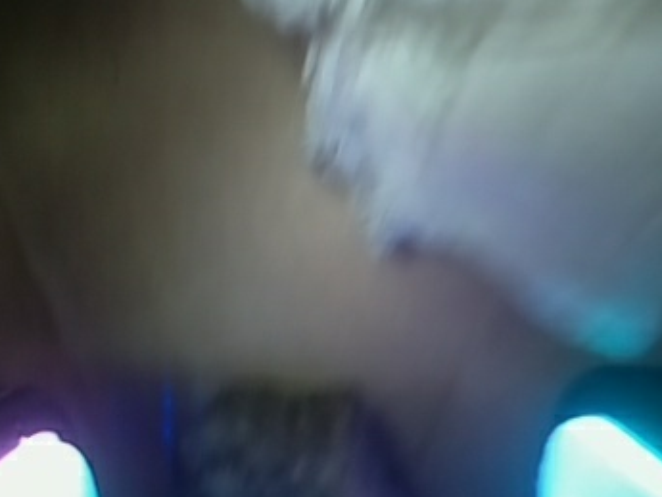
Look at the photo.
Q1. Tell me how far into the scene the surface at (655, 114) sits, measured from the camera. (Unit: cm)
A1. 7.7cm

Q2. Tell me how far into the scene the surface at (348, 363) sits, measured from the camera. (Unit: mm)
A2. 86mm

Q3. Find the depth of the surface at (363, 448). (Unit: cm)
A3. 8.6cm

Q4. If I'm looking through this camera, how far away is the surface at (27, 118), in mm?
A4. 88mm

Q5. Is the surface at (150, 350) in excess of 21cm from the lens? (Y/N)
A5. N

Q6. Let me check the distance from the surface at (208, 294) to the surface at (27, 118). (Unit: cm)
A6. 3.7cm

